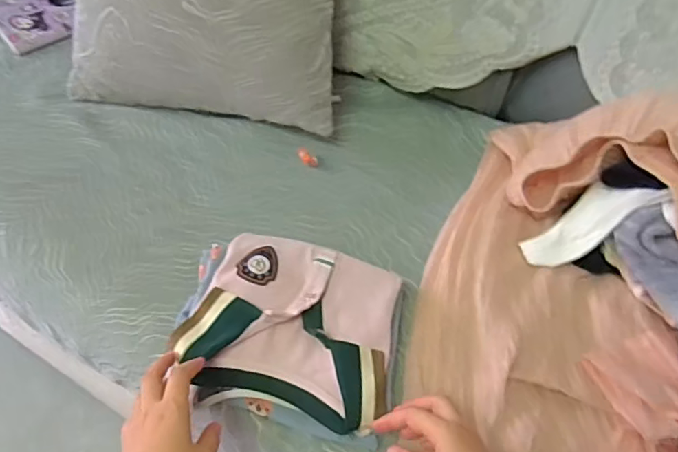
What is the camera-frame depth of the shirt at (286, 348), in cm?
59.6
